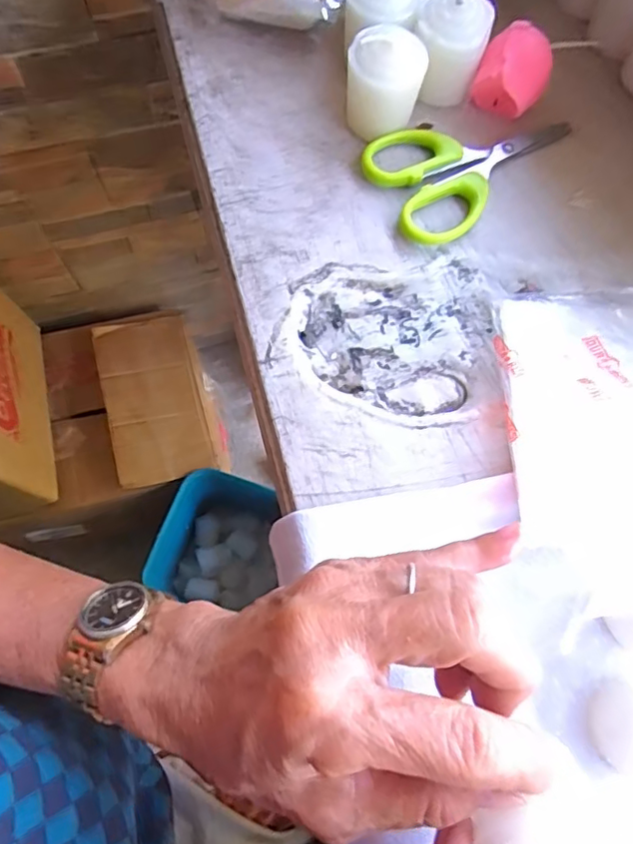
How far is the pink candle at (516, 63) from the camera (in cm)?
30.1
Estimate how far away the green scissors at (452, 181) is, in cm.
30.2
